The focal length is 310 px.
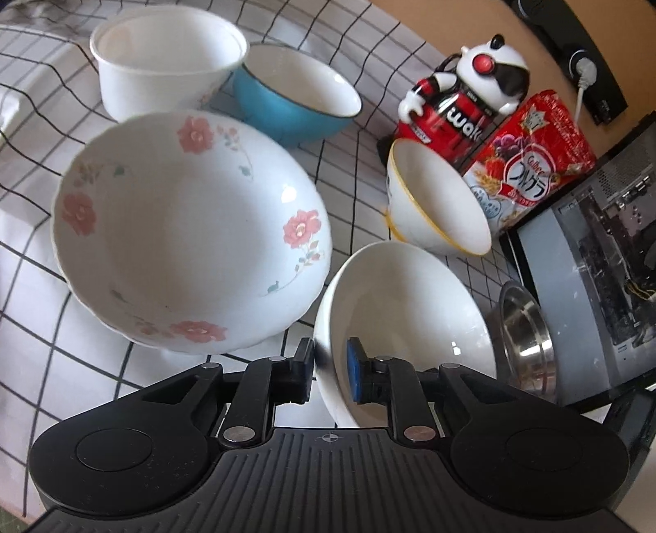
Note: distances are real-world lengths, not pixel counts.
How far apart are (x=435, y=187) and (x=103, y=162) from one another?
34.3 centimetres

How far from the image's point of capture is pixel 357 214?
1.031ft

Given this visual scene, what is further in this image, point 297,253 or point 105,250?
point 297,253

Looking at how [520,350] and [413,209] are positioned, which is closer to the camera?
[413,209]

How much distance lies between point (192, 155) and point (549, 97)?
39.3 cm

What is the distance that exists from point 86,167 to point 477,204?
0.399m

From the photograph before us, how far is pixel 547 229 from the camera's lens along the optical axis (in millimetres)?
431

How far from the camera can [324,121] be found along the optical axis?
24.7cm

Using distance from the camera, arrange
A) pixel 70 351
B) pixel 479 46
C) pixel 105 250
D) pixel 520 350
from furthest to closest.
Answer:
pixel 520 350 > pixel 479 46 > pixel 105 250 > pixel 70 351

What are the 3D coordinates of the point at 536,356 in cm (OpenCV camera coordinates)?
(28.1, 11.5, 33.3)

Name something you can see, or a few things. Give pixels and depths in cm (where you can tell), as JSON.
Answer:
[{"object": "checked tablecloth", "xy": [33, 287]}, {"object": "white tub", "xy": [164, 70]}, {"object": "plain white bowl", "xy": [406, 312]}, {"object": "yellow-rimmed bowl", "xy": [439, 197], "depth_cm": 35.2}, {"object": "flowered dish", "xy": [189, 246], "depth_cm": 19.5}, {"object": "blue bowl", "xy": [295, 96]}]

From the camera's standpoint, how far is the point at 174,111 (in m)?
0.193

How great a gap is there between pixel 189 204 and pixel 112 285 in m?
0.089

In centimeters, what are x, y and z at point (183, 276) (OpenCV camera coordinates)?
(-9.4, 0.3, 18.3)

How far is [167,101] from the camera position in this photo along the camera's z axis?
18.8 cm

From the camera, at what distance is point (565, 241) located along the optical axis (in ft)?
1.281

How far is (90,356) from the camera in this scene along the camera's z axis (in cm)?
12.7

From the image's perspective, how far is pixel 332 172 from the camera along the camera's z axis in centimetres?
32.7
